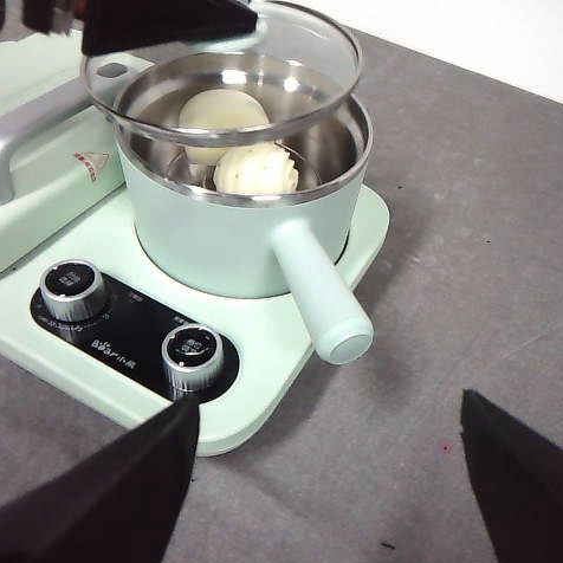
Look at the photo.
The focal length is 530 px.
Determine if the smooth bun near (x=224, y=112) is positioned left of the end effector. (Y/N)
Y
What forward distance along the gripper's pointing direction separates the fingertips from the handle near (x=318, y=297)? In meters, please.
0.146 meters
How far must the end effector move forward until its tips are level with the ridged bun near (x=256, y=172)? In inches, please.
9.0 inches
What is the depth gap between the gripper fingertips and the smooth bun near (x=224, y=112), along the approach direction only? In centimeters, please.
26.7 centimeters
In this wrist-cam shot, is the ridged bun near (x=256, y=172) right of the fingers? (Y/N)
N
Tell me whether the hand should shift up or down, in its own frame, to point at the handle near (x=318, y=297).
down
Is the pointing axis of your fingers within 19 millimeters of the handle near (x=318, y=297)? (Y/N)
N
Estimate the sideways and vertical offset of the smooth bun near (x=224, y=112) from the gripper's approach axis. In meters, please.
0.071 meters left and 0.048 meters up
